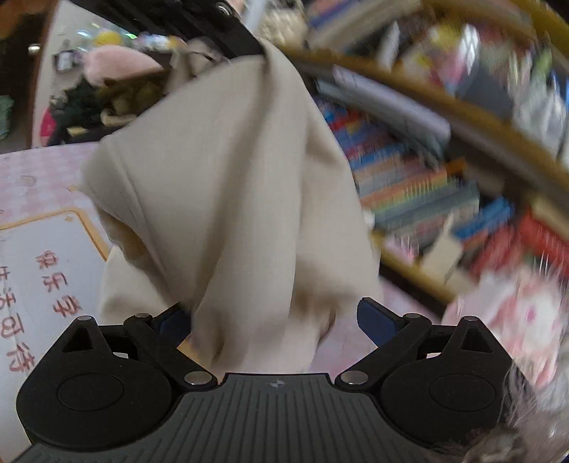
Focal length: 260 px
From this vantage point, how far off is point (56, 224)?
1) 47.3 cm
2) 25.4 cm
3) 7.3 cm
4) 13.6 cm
2) 25.4 cm
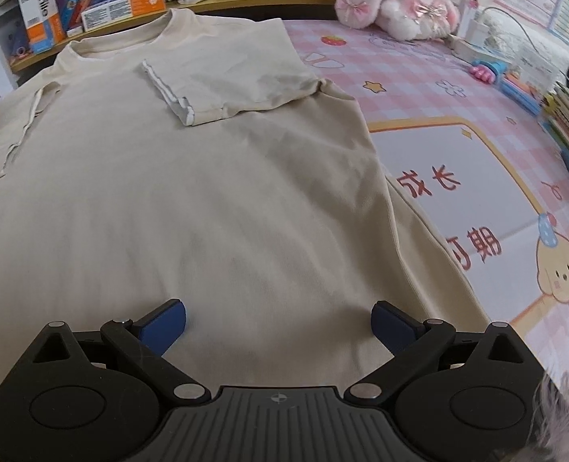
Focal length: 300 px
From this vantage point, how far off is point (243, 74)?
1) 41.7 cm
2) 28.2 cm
2) 28.2 cm
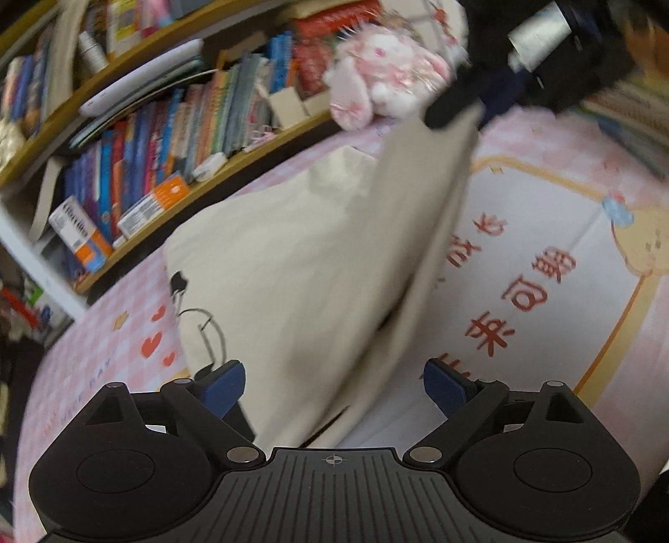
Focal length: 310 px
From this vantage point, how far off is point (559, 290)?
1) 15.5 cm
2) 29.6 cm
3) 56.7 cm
1) 15.5 cm
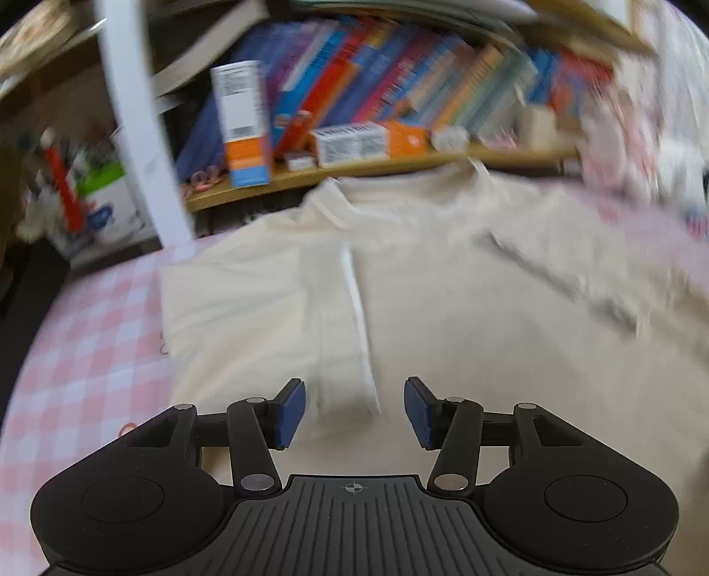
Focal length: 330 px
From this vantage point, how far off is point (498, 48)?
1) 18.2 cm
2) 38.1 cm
2) 38.1 cm
